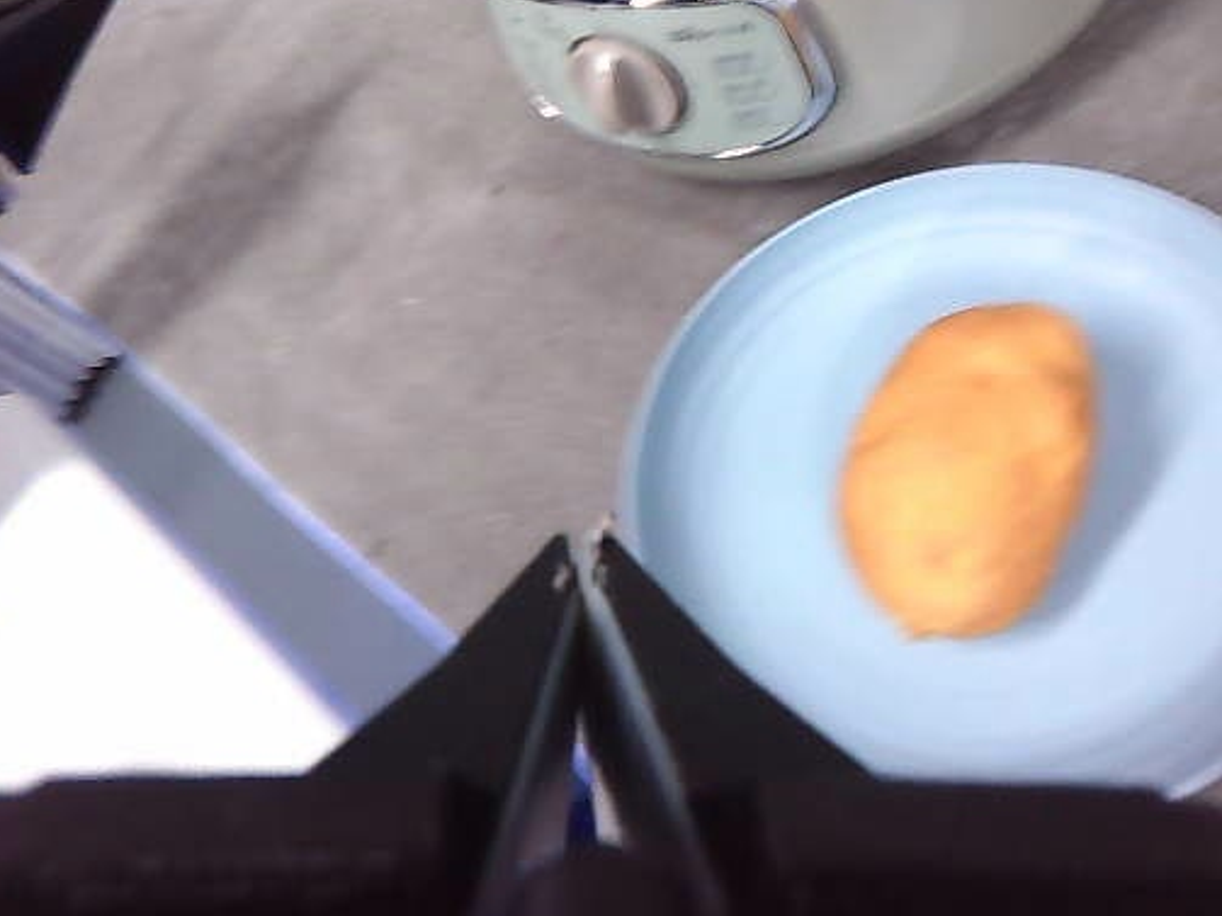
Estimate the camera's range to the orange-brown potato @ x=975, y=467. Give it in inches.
Approximately 10.8 inches
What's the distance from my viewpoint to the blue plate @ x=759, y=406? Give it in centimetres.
Approximately 36.5 centimetres
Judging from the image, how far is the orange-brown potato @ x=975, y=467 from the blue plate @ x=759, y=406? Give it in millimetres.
Approximately 98 millimetres
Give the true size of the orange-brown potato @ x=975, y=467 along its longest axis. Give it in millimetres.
Approximately 88 millimetres
